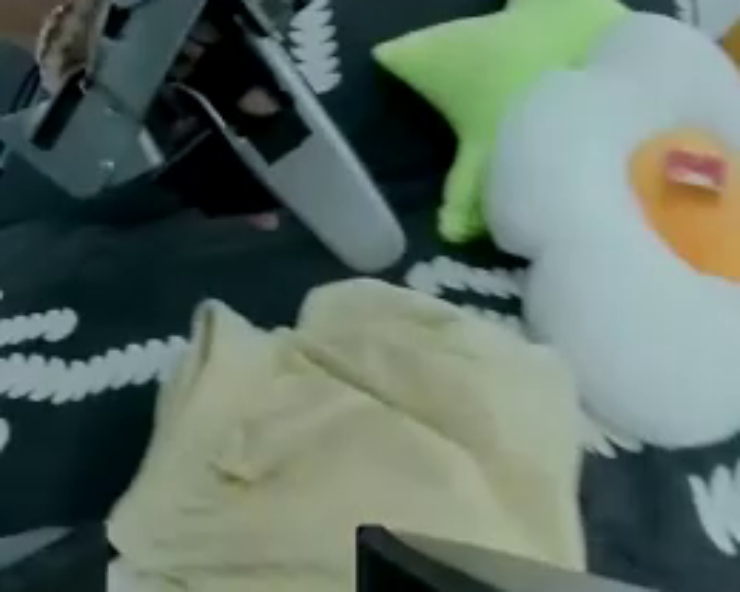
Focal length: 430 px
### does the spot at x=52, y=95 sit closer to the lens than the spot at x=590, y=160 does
Yes.

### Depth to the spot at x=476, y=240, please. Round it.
About 15 inches.

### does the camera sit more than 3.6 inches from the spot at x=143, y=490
Yes.

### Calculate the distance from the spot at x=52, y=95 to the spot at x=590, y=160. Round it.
About 12 inches.

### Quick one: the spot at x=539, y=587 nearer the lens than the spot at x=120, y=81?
Yes.

